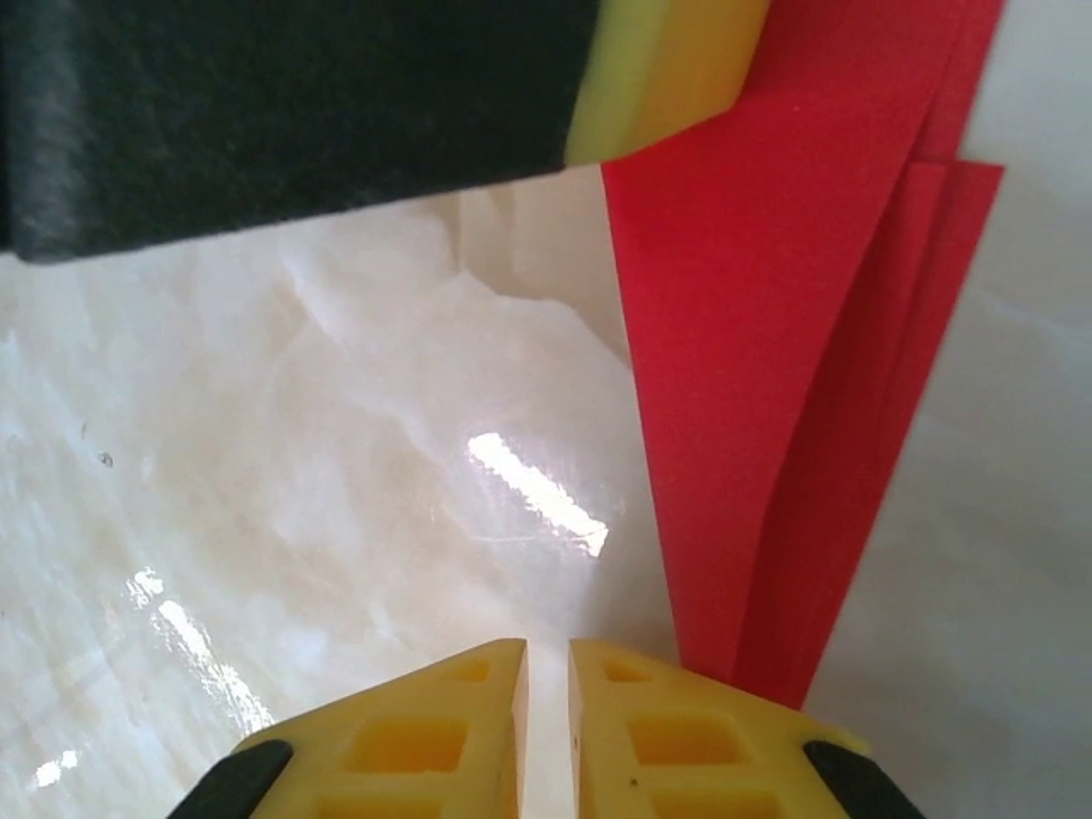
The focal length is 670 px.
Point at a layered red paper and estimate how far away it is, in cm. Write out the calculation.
Pixel: (797, 238)
Opposite edges: (615, 248), (930, 366)
Apparent span = √((930 − 615)² + (366 − 248)²) = 336 px
Physical span ≈ 4.0 cm
Distance = focal length × physical span / apparent span = 670 × 4.0 / 336 = 8.0 cm
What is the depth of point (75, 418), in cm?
15.6
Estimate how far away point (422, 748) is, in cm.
7.2
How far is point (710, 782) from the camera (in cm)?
5.7
